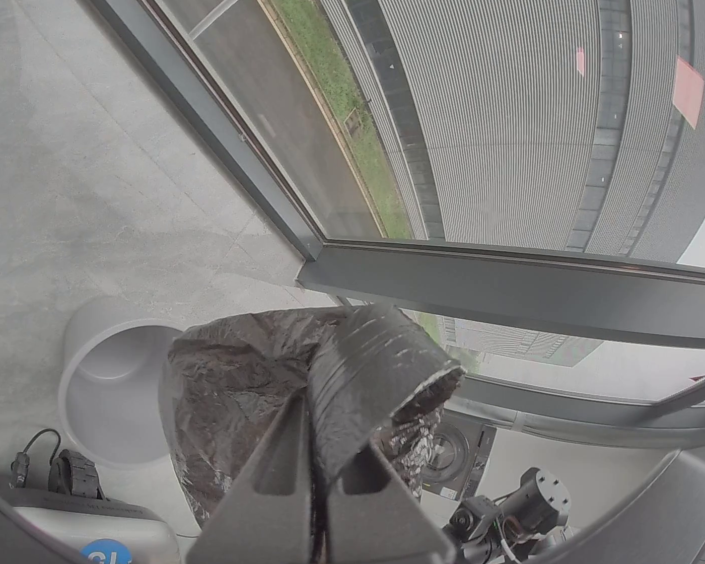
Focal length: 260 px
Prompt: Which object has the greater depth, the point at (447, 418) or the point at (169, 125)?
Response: point at (447, 418)

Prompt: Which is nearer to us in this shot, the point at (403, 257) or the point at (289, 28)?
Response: point at (289, 28)

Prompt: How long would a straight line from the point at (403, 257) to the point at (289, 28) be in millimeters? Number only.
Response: 564

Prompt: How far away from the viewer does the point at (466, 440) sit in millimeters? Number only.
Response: 1656

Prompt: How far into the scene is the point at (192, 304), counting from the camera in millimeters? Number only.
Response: 511

